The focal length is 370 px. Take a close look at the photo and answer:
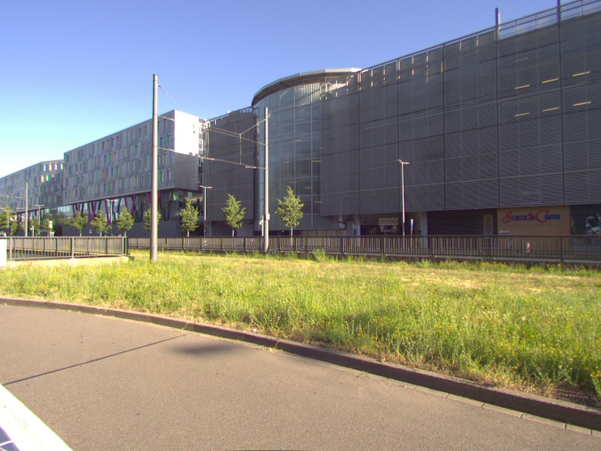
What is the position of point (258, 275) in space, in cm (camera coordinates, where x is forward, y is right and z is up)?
(1320, -149, -171)

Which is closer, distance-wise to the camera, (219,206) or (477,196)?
(477,196)

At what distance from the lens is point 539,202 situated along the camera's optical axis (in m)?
38.6

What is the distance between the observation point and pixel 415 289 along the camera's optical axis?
963 cm

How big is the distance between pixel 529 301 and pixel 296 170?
49765mm

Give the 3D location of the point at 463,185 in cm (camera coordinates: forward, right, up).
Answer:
(4279, 1785, 432)

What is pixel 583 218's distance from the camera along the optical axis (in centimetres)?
3728

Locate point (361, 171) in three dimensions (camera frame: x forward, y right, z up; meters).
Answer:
(50.27, 7.92, 6.99)

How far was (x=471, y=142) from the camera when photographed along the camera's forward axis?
139ft

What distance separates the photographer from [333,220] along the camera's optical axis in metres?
54.8

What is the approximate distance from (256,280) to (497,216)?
135 ft

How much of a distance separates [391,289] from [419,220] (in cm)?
4238

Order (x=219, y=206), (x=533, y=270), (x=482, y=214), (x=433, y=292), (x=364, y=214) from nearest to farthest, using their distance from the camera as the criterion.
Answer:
1. (x=433, y=292)
2. (x=533, y=270)
3. (x=482, y=214)
4. (x=364, y=214)
5. (x=219, y=206)

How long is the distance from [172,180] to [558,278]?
74.0 meters

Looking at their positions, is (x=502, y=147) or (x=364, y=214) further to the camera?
(x=364, y=214)

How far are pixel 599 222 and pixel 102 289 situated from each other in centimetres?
4231

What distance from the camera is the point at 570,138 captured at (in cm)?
3731

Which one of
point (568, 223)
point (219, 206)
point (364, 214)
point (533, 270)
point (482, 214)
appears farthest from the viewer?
point (219, 206)

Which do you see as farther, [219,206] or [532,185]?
[219,206]

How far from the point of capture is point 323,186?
2164 inches

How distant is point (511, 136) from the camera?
1594 inches

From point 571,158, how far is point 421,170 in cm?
1382

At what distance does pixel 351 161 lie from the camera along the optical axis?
5374 centimetres
